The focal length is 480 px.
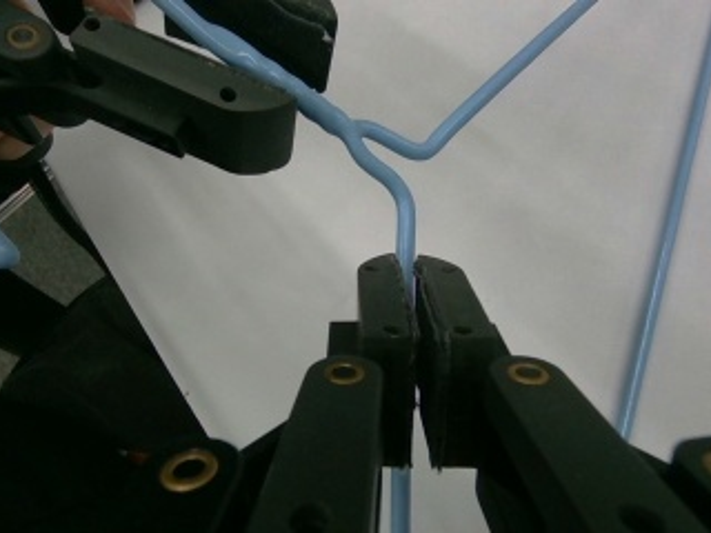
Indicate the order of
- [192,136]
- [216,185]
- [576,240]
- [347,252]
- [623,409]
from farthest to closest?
[216,185]
[347,252]
[576,240]
[623,409]
[192,136]

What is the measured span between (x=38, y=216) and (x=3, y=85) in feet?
4.40

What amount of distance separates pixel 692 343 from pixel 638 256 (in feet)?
0.10

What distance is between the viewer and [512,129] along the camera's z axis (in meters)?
0.19

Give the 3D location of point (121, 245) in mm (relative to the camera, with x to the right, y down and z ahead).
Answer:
(-108, -10, 225)

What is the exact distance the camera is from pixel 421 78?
0.21 meters

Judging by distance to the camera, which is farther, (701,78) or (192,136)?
(701,78)

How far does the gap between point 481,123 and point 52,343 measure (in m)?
0.32

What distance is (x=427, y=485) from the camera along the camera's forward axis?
0.15 meters

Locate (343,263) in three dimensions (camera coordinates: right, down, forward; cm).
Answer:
(-0.5, -0.1, 19.1)

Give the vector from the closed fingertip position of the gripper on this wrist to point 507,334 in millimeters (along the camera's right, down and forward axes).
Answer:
(41, 17, 52)

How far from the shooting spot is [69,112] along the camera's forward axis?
9.2 cm

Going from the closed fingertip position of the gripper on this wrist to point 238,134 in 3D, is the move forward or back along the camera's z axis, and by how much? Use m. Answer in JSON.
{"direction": "back", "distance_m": 0.025}

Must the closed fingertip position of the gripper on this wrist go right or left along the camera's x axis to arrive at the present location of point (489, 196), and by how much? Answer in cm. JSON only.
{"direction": "right", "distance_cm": 4.1}

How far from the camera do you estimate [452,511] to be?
0.15 meters

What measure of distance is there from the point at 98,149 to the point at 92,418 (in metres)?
0.16

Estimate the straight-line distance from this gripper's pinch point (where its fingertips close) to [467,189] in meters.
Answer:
0.09

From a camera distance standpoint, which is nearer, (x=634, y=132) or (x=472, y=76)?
(x=634, y=132)

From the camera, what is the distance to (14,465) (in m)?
0.24

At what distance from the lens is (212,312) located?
0.20 metres

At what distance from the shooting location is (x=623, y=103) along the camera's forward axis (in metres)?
0.18

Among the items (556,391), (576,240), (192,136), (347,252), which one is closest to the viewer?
(556,391)

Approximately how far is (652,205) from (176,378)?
18.9 cm

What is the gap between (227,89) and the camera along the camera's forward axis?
0.279 feet

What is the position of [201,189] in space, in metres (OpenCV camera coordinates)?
(-0.071, -0.035, 0.224)

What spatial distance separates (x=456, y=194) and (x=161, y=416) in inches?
8.52

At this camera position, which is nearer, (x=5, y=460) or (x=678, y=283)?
(x=678, y=283)
